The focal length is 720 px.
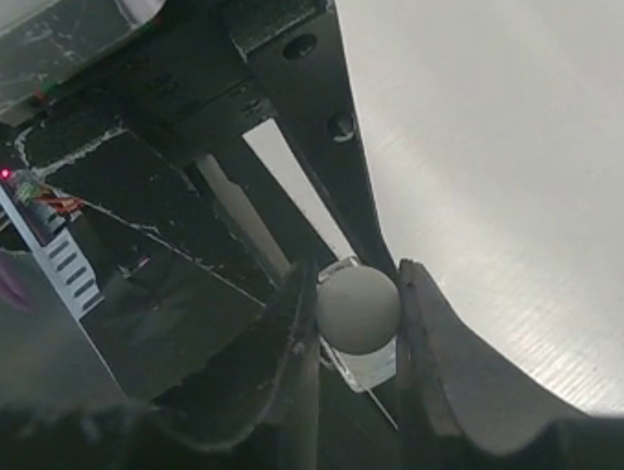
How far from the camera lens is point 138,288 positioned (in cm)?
49.3

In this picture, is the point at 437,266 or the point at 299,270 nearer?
the point at 299,270

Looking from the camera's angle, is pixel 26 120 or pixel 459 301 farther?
pixel 459 301

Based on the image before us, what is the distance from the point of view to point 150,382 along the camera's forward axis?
0.483 m

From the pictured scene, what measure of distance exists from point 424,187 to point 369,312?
35.0 cm

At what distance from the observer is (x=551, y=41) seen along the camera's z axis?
458 mm

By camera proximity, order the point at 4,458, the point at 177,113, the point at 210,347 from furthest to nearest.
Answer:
the point at 210,347 > the point at 177,113 > the point at 4,458

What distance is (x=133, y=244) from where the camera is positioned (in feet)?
1.640

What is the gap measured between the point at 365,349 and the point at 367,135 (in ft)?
1.192

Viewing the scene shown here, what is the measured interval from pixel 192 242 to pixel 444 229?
298mm

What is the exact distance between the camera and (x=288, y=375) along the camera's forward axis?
3.50 inches

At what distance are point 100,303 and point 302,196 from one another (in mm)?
155

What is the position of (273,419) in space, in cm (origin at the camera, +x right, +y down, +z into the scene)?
(-0.4, 1.8, 7.3)

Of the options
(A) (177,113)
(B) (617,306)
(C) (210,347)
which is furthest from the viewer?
(C) (210,347)

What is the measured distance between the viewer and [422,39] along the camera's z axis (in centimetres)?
47.8

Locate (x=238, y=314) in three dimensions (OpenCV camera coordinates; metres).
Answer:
(-0.047, 0.051, 0.478)

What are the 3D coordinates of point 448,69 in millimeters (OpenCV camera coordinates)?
(92, -111, 471)

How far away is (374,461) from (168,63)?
34.8 centimetres

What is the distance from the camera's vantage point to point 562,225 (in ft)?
1.453

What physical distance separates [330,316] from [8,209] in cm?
46.1

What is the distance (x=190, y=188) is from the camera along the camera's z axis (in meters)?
0.173

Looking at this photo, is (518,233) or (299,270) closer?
(299,270)

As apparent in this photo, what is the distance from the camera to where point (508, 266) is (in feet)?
1.469
